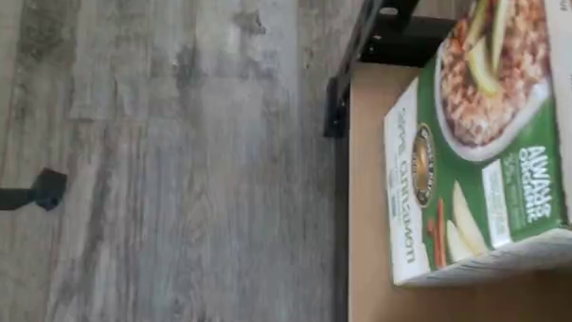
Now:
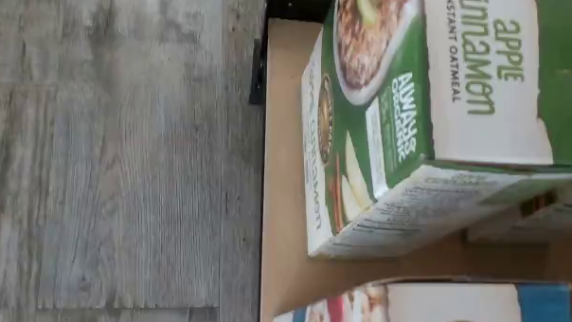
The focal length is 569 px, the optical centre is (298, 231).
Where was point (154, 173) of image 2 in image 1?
[238, 203]
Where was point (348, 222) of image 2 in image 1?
[453, 262]
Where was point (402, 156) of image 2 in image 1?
[532, 218]
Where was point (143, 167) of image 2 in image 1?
[227, 197]
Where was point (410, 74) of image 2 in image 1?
[542, 148]
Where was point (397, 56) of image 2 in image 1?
[526, 129]
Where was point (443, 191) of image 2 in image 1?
[563, 245]
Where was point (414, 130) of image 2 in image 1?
[548, 197]
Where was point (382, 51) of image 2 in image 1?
[505, 120]
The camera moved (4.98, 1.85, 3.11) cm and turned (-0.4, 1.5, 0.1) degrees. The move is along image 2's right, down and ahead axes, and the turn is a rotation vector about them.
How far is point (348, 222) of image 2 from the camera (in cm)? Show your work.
Same point in image 1: (453, 262)
Lens distortion: small
Without the rotation = (453, 262) rotated by (0.4, -1.5, -0.1) degrees = (437, 258)
Shift in x = 437 − 348 = 89 px
Pixels from centre = 437 − 298 = 139 px
Depth = (focal length × move right − pixels from centre × move ahead) / shift = (569 × 4.98 − 139 × 3.11) / 89 = (2833.62 − 432.29) / 89 = 2401.33 / 89 = 27.0 cm
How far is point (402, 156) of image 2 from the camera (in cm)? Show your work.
Same point in image 1: (532, 218)
Lens distortion: small
Without the rotation = (532, 218) rotated by (0.4, -1.5, -0.1) degrees = (515, 214)
Shift in x = 515 − 402 = 113 px
Pixels from centre = 515 − 298 = 217 px
Depth = (focal length × move right − pixels from centre × move ahead) / shift = (569 × 4.98 − 217 × 3.11) / 113 = (2833.62 − 674.87) / 113 = 2158.75 / 113 = 19.1 cm
